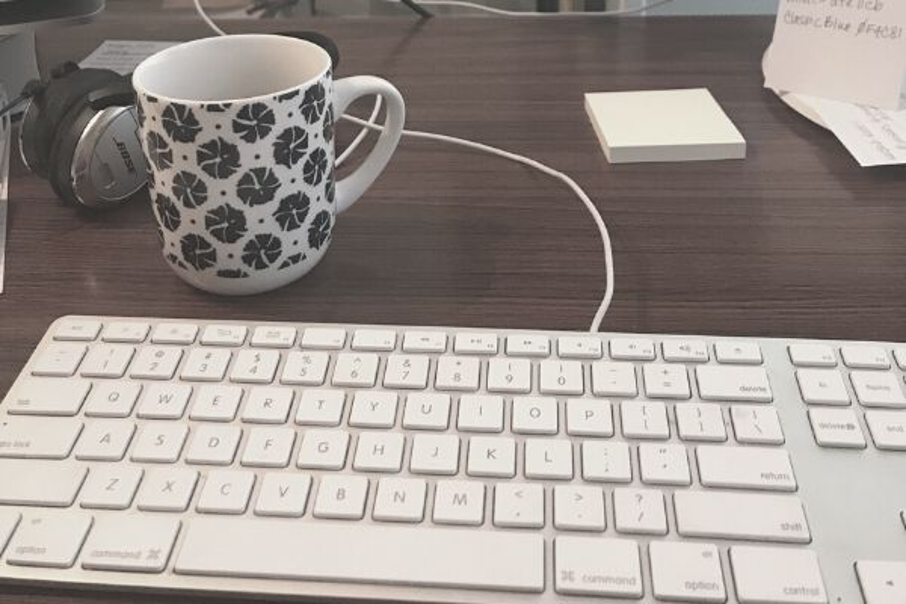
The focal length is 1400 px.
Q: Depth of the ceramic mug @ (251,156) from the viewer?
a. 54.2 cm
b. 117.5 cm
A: a
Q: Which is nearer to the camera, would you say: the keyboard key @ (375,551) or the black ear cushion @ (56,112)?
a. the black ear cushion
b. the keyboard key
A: b
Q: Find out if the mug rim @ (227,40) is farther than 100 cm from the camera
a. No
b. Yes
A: a
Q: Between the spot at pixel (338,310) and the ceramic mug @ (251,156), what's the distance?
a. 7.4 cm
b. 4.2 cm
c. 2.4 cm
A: a
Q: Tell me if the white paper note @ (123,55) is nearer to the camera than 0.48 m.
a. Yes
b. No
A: b
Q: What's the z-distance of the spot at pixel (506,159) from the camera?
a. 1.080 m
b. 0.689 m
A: b
